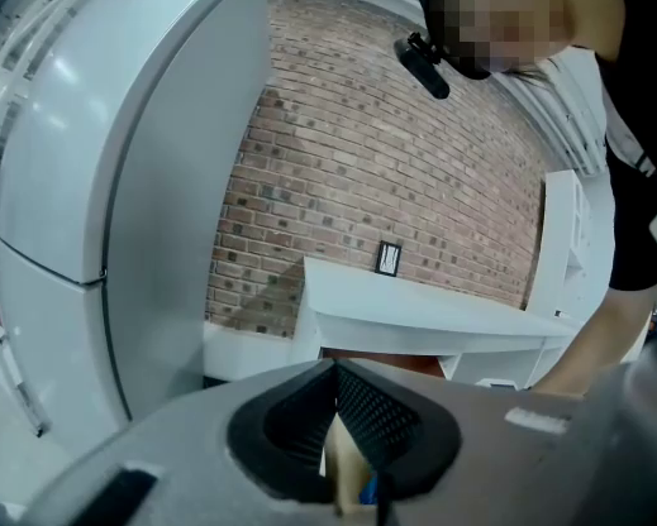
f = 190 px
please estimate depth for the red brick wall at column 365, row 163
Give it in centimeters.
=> 81 centimeters
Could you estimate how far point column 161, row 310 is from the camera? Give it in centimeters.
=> 40 centimeters
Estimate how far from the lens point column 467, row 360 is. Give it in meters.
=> 0.38 meters
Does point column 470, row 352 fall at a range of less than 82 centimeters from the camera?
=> yes
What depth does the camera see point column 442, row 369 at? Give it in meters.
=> 0.36 meters
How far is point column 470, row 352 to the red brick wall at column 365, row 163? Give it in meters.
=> 0.82 meters
